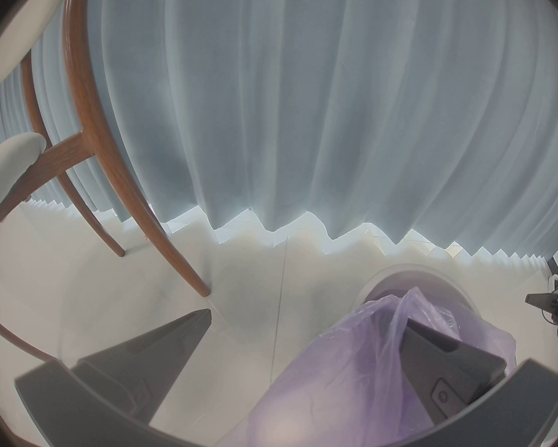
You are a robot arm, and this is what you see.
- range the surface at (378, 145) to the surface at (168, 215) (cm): 59.8
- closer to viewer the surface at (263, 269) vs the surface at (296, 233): surface at (263, 269)
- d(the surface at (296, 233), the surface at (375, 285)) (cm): 36.5
